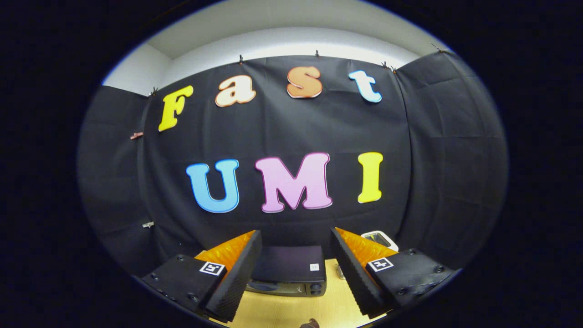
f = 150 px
distance from camera to the point at x=280, y=112 (mm) = 700
range to the point at x=179, y=223 (mm) = 683
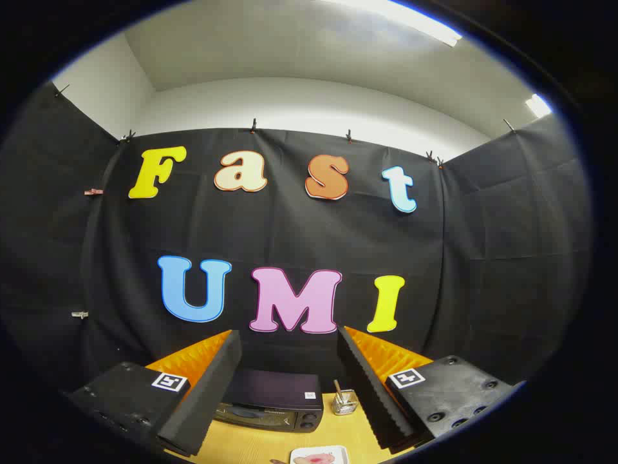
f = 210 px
distance from camera to the point at x=335, y=313 (mm) = 754
range to the point at x=327, y=313 (mm) = 749
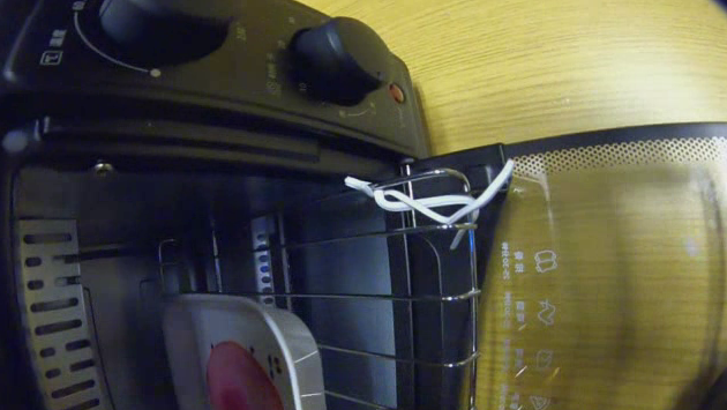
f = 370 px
distance from camera to the point at x=225, y=277 (mm) = 222
range to the point at x=523, y=409 (mm) = 128
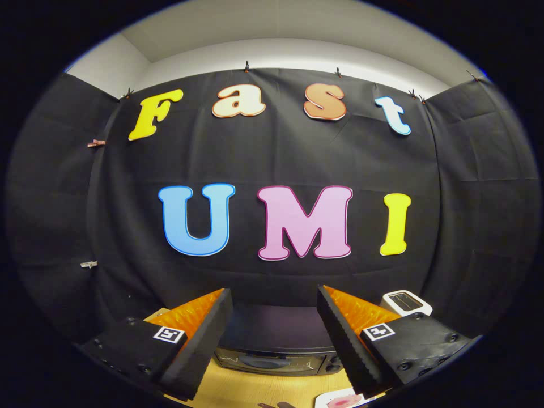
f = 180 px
distance from camera to the point at x=398, y=249 (mm) = 641
range to the point at x=240, y=299 (mm) = 632
